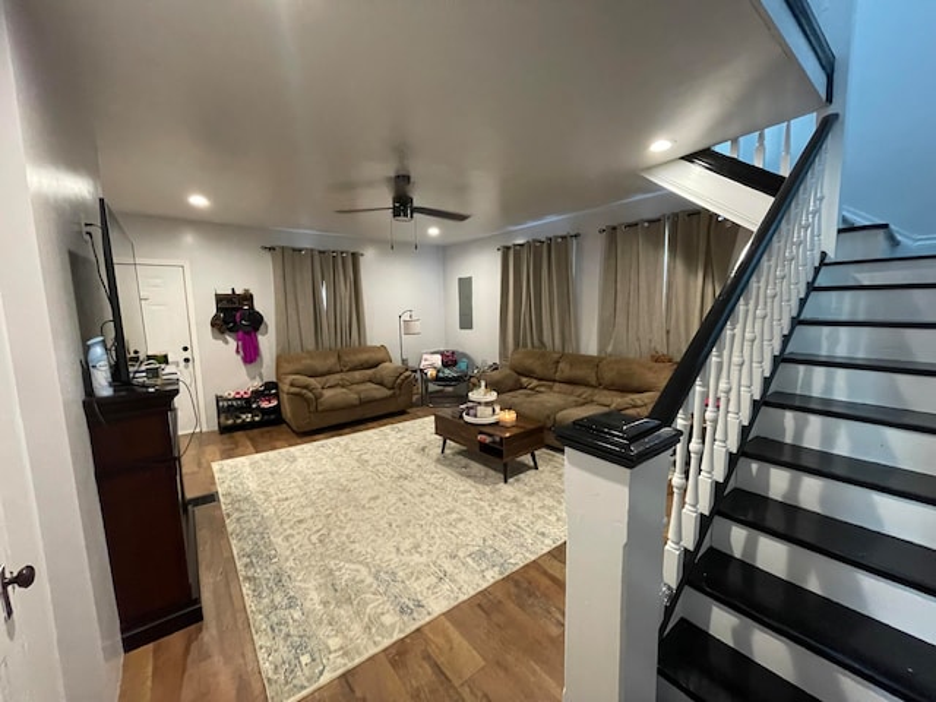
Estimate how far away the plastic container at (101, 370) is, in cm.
163.3
